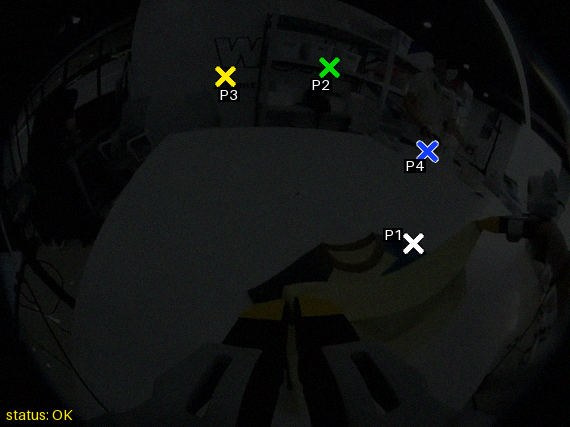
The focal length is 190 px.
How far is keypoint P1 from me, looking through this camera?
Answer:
35 cm.
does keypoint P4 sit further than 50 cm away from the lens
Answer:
Yes.
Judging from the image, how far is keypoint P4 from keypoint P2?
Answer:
130 cm.
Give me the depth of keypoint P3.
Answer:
181 cm.
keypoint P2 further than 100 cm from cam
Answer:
Yes.
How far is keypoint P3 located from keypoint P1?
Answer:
254 cm.
